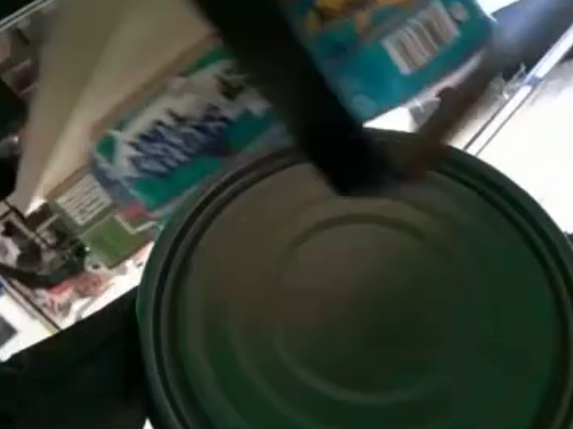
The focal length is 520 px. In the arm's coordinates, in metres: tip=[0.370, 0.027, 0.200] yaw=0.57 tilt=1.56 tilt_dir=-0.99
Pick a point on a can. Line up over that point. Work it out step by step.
Can: pixel (367, 326)
Spot straight below the gripper: (309, 237)
Offset right in the picture ≈ 0.000 m
Offset up in the picture ≈ 0.012 m, ignoring height (the point only appears below the landing spot because of the viewpoint)
Picture right, in the arm's axes = (cos(yaw), sin(yaw)) = (cos(0.57), sin(0.57)) = (0.842, 0.540)
Picture up, in the arm's axes = (-sin(yaw), cos(yaw)) = (-0.540, 0.842)
Move = offset right × picture right + offset up × picture up = 0.000 × (0.842, 0.540) + 0.012 × (-0.540, 0.842) = (-0.006, 0.010) m
Target = tip + move = (0.370, 0.027) + (-0.006, 0.010) = (0.364, 0.037) m
Distance to move = √((-0.006)² + 0.010²) = 0.012 m
Lined up to begin with (within 0.02 m)? 0.012 < 0.02, so yes
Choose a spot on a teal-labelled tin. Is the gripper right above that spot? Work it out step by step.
Teal-labelled tin: pixel (375, 55)
Spot straight below the gripper: (309, 237)
Offset right in the picture ≈ 0.037 m
Offset up in the picture ≈ -0.124 m, ignoring height (the point only appears above the landing spot because of the viewpoint)
Picture right, in the arm's axes = (cos(yaw), sin(yaw)) = (cos(0.57), sin(0.57)) = (0.842, 0.540)
Picture up, in the arm's axes = (-sin(yaw), cos(yaw)) = (-0.540, 0.842)
Move = offset right × picture right + offset up × picture up = 0.037 × (0.842, 0.540) + (-0.124) × (-0.540, 0.842) = (0.098, -0.084) m
Target = tip + move = (0.370, 0.027) + (0.098, -0.084) = (0.468, -0.057) m
Distance to move = √(0.098² + (-0.084)²) = 0.129 m
Lined up (within 0.02 m)? 0.129 ≥ 0.02, so no
